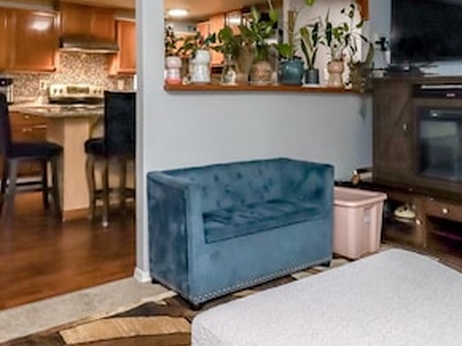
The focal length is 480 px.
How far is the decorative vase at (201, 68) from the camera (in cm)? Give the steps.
Edge pixels: (200, 49), (199, 83)
True span ≈ 23.4 cm
Apparent span = √((200 − 199)² + (83 − 49)²) = 34 px
Depth = focal length × true span / apparent span = 480 × 23.4 / 34 = 330.4 cm
